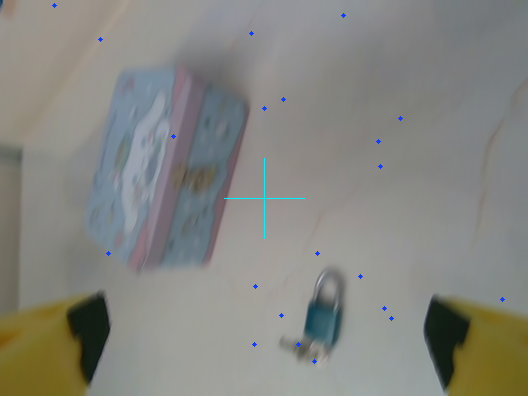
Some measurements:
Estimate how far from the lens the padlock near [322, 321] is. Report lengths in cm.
22.9
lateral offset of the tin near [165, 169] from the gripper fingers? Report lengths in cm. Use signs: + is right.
-8.1
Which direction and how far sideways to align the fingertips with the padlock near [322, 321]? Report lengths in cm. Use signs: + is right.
4.1
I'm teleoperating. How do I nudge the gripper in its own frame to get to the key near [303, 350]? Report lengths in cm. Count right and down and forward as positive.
(2.9, 14.0, 9.7)
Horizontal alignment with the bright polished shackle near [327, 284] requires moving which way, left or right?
right
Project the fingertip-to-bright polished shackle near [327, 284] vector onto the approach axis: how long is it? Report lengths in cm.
11.7
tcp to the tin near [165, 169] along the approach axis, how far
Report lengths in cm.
17.3
